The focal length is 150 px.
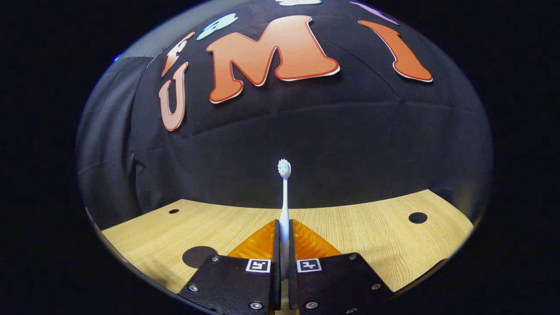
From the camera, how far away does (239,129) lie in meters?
0.392

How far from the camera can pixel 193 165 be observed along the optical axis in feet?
1.631

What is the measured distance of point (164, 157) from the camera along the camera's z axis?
0.562 metres

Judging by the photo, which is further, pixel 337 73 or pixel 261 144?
pixel 261 144

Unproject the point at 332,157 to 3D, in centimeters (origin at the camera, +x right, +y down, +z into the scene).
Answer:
(12.8, -0.3, 34.0)

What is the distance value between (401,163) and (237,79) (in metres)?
0.515

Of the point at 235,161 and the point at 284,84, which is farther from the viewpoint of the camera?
the point at 235,161

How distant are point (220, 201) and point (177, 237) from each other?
0.820 feet

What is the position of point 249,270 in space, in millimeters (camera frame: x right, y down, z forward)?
(-17, 69, 54)

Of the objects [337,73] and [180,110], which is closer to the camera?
[337,73]

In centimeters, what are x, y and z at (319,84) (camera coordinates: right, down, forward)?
(9.3, -19.8, 29.6)

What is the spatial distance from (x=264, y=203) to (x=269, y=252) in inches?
14.31

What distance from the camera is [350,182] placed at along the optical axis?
0.342 m

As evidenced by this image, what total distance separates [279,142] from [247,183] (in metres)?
0.179

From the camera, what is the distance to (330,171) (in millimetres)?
351

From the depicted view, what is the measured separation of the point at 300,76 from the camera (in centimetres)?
30.0

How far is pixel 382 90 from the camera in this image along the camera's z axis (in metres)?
0.250

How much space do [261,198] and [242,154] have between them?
0.539 ft

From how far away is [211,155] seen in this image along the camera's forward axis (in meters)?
0.450

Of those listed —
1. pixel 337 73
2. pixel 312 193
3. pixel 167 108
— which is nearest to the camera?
pixel 337 73

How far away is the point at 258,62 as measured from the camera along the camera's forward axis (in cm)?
31.2

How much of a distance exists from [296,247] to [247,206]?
1.319 feet

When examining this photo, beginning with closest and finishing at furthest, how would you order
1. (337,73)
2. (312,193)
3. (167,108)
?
(337,73)
(312,193)
(167,108)
